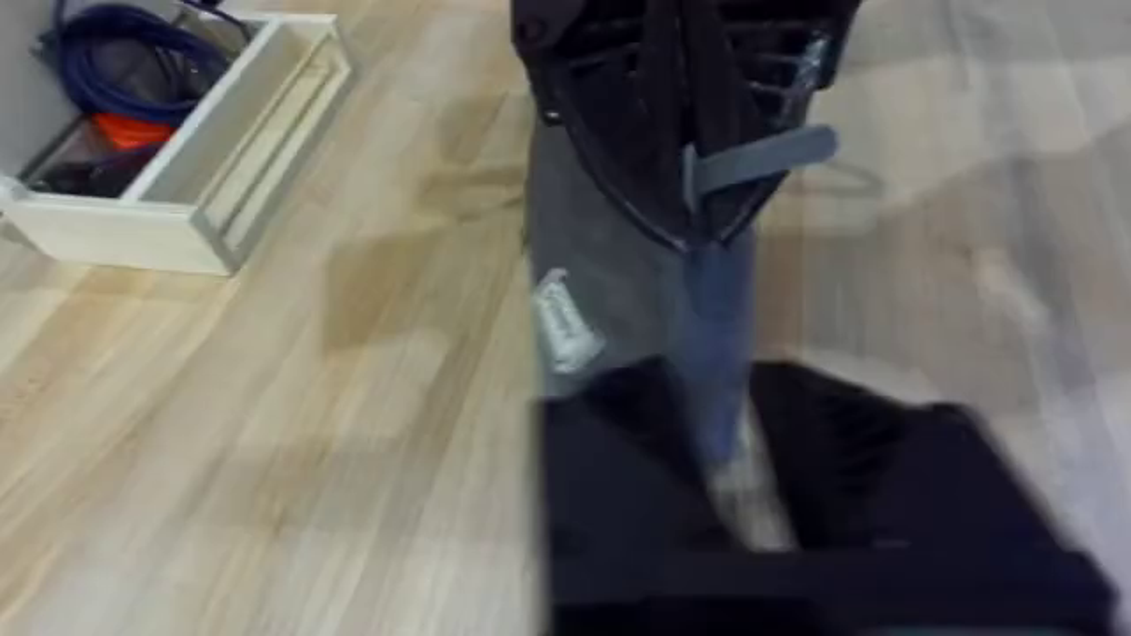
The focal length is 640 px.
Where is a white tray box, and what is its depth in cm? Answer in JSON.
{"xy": [195, 151], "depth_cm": 34.1}
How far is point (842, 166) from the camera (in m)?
0.344
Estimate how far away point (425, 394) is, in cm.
28.0
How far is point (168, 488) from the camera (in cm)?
26.4
